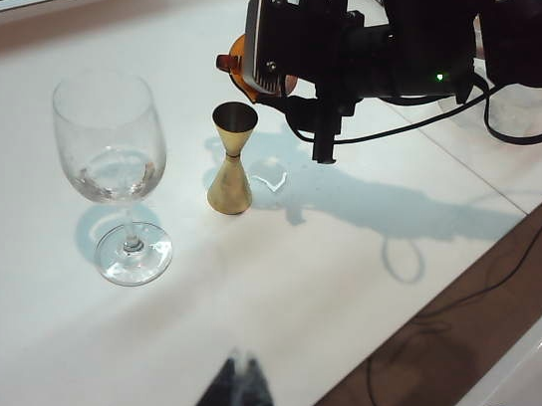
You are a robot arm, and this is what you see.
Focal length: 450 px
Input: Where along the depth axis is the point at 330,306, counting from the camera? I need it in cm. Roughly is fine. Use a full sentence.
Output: In this image, the depth of the point at 330,306 is roughly 46 centimeters.
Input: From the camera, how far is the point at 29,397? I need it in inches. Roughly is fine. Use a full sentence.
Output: The z-distance from the camera to the point at 29,397 is 15 inches.
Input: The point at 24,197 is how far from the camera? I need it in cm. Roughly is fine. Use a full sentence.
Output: Along the camera's viewing axis, the point at 24,197 is 49 centimeters out.
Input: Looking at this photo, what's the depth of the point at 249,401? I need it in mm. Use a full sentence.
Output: From the viewpoint of this photo, the point at 249,401 is 394 millimeters away.
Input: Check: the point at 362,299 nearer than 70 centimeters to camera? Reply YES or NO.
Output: YES
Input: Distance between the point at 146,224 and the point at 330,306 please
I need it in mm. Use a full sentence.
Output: As the crow flies, the point at 146,224 to the point at 330,306 is 211 millimeters.
